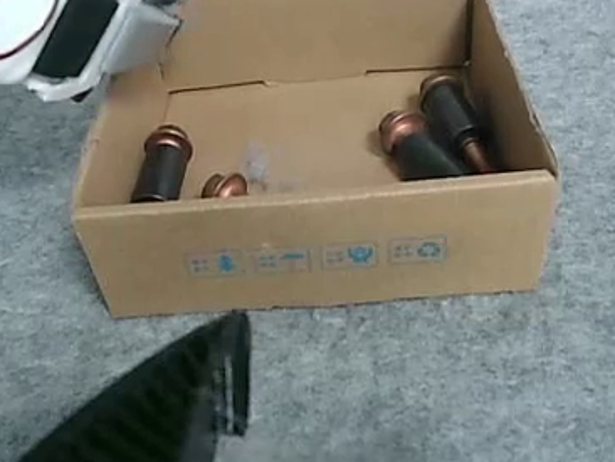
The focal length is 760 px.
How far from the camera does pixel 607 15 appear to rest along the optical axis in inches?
15.69

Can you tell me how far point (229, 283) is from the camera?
0.259 meters

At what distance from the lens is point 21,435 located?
240mm

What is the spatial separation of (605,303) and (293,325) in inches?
4.19

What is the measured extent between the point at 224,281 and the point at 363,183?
0.084 m

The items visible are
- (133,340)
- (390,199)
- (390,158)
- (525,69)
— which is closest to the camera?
(390,199)

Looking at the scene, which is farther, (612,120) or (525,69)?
(525,69)

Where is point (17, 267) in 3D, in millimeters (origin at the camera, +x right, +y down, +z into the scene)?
(-112, 14, 295)

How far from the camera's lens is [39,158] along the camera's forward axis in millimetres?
346

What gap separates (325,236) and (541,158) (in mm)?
76

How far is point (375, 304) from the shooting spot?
0.875 ft

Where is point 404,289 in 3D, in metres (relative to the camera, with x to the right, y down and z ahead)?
(0.033, 0.020, 0.263)

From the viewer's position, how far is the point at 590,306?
10.18 inches

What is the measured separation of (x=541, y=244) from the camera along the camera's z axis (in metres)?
0.249

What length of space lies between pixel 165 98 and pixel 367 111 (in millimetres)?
99

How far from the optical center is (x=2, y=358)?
0.263m

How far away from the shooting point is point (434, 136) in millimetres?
308

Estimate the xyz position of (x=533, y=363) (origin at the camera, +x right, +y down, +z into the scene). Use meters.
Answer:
(0.072, 0.042, 0.244)

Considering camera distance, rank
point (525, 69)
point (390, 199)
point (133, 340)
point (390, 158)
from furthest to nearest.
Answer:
point (525, 69) > point (390, 158) > point (133, 340) > point (390, 199)

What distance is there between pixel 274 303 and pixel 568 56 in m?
0.209

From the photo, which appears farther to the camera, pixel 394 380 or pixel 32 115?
pixel 32 115

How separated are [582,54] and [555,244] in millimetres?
139
